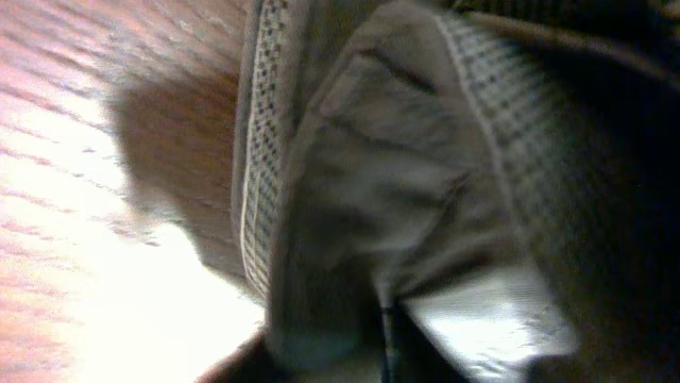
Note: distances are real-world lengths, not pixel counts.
I want to know how far point <432, 153> is from point <334, 88>. Roughly is fine. Answer in a sentence.
As the crow flies, point <432, 153> to point <334, 88> is 1 inch.
I want to know how far point <170, 134> is from the camera. Roughly is fine. Answer in a sentence.
The z-distance from the camera to point <170, 134> is 3 inches.
Estimate the distance between the camera and point <185, 323>. Roughly is fine. Answer in a sentence.
Point <185, 323> lies at roughly 4 inches from the camera.
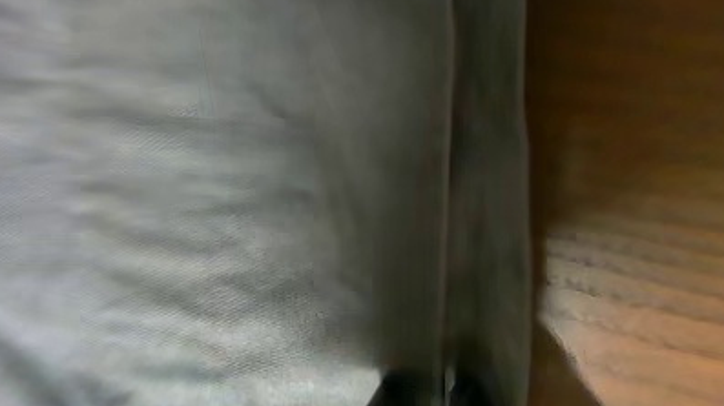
I want to know how far point <533, 91> is from point <135, 217>. Roughly is fine. Answer in a sentence.
As the crow flies, point <533, 91> to point <135, 217> is 3 inches.
I want to know how far point <533, 91> is from the camera. Roughly is fine. Answer in a sentence.
The z-distance from the camera to point <533, 91> is 4 inches.
Estimate the distance between the camera and point <298, 102>. Roughly is fine. Answer in a sentence.
Point <298, 102> lies at roughly 4 inches from the camera.
